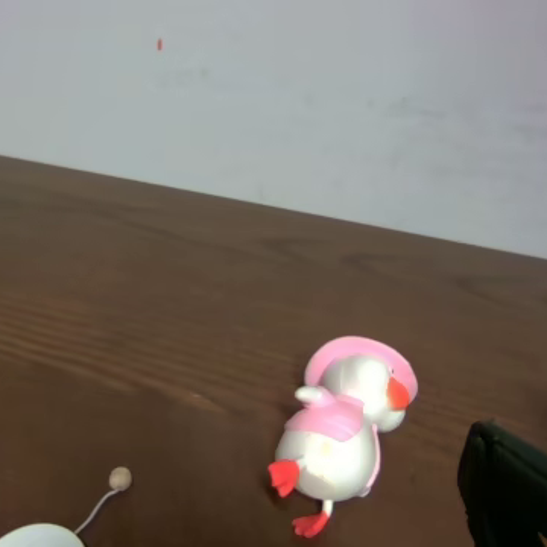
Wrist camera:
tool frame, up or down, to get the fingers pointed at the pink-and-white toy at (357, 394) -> down
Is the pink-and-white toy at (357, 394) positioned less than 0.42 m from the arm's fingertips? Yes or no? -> yes
